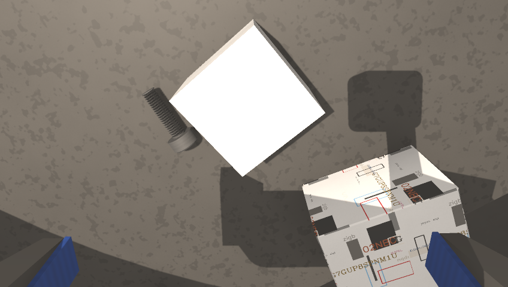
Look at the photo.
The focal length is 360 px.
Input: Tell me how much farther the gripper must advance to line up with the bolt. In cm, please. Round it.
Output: Close to 14 cm.
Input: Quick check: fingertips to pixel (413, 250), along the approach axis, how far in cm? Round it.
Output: 9 cm in the pointing direction.
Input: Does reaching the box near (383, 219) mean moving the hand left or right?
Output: Right!
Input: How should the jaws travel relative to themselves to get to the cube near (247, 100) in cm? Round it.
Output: It needs 0 cm left, 2 cm up and 10 cm forward.
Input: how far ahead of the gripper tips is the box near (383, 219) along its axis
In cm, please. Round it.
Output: The box near (383, 219): 9 cm.
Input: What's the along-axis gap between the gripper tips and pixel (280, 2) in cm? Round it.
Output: 16 cm ahead.
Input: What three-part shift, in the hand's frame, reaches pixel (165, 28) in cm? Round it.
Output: It needs 6 cm left, 5 cm up and 16 cm forward.
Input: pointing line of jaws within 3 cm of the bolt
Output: no
